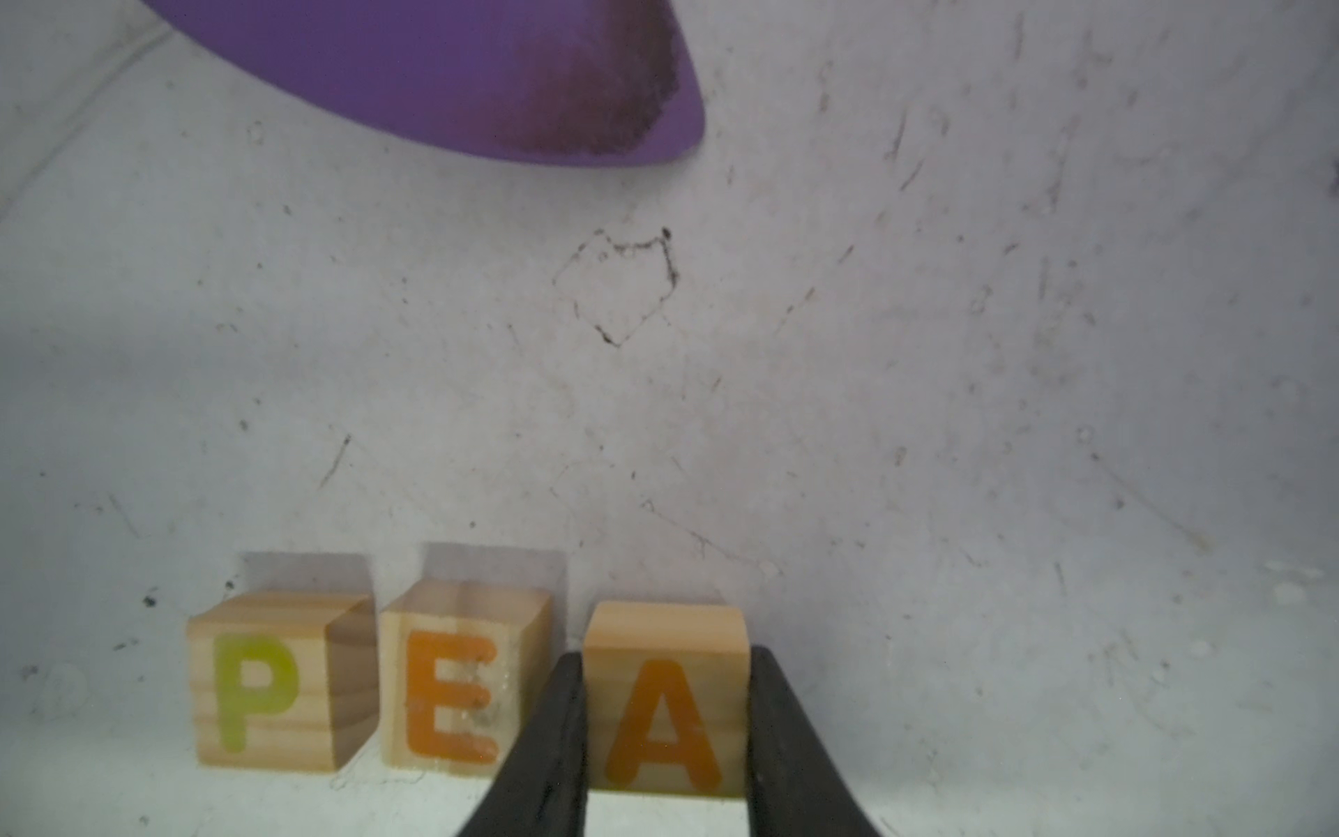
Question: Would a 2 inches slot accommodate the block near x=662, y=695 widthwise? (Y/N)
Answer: Y

